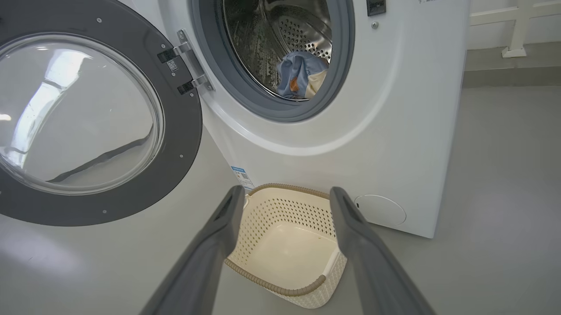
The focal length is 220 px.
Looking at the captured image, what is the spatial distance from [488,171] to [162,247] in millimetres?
937

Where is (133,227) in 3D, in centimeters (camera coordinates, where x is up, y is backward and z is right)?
(-27.5, -80.7, -56.7)

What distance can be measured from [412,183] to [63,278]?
1.090m

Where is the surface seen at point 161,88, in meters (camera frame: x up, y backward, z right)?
(0.139, -0.428, -0.242)

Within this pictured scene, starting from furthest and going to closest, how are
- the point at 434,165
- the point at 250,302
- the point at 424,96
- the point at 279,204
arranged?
the point at 279,204, the point at 250,302, the point at 434,165, the point at 424,96

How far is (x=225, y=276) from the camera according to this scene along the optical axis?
1.674 feet

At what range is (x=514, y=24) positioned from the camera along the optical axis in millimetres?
667

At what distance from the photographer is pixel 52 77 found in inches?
12.90

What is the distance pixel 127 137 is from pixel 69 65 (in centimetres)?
14.6

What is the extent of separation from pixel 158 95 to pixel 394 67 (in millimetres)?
422

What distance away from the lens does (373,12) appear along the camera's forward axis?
0.247m

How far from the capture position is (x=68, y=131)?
1.165ft

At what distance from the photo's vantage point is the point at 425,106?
26.6 cm

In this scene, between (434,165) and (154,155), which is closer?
(434,165)

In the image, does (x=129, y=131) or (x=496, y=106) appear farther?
(x=496, y=106)

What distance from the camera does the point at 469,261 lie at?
375 mm

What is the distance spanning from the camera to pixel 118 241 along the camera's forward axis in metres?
0.767
